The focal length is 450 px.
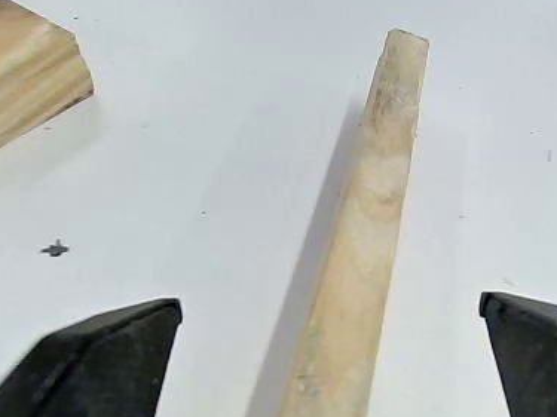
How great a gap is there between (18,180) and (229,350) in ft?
0.349

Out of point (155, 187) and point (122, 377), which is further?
point (155, 187)

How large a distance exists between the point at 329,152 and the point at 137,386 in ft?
0.492

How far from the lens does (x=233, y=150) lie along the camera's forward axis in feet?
0.682

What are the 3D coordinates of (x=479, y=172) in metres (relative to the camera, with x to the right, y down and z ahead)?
(0.097, -0.018, 0.211)

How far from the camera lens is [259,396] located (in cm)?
14.2

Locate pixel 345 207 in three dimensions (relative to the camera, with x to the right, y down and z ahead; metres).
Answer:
(0.021, 0.000, 0.143)

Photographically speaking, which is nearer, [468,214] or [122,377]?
[122,377]

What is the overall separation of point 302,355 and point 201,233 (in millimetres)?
84

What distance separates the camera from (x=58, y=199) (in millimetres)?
186

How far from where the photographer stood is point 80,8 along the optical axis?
0.270 meters

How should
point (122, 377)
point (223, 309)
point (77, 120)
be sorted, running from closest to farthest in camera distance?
point (122, 377), point (223, 309), point (77, 120)

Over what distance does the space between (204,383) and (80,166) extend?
10.5 centimetres

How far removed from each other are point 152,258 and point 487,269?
133 millimetres

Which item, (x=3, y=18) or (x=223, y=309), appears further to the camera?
(x=3, y=18)

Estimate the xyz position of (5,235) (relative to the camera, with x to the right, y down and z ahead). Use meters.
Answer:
(-0.095, 0.010, 0.174)

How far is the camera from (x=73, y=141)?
20.5cm

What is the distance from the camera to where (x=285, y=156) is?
208mm

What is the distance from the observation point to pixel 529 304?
0.078 metres

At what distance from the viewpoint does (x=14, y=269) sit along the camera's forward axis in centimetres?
16.7

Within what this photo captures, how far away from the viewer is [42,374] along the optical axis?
6.6cm

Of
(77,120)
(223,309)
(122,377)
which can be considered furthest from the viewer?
(77,120)

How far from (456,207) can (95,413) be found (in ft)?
0.556
